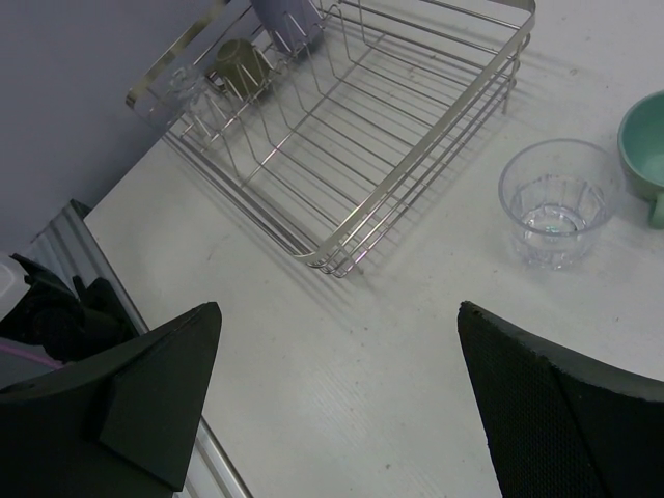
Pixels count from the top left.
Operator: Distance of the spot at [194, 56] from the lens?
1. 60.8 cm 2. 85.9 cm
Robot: 1
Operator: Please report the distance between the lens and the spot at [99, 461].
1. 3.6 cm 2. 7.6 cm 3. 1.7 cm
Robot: 2
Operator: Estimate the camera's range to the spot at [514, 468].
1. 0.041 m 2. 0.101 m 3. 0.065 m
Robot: 2
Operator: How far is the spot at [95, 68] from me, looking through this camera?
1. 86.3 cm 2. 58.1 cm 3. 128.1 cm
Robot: 2
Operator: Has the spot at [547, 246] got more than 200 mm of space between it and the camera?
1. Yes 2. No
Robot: 1
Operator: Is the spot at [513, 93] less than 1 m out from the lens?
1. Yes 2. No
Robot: 1
